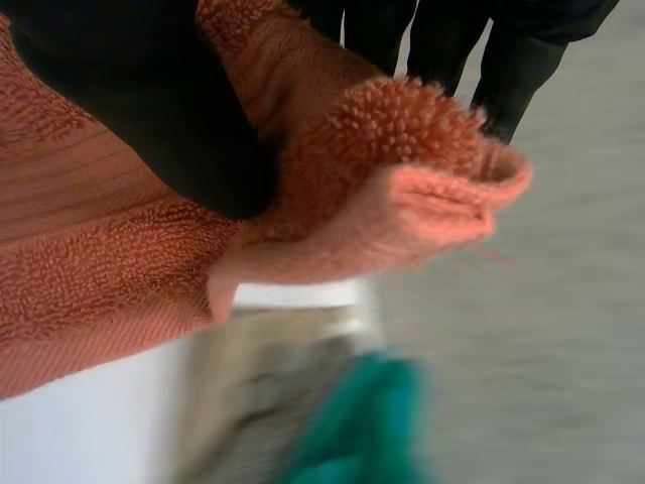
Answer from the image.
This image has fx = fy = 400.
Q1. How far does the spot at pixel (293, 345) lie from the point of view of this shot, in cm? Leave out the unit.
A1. 33.3

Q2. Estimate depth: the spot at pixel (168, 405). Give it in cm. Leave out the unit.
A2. 26.6

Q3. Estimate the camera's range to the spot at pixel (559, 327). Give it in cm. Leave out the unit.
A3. 53.9

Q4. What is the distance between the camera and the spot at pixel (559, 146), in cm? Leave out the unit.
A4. 50.3

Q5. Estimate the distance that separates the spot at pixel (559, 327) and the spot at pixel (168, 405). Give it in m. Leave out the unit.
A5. 0.510

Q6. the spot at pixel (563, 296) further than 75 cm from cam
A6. no

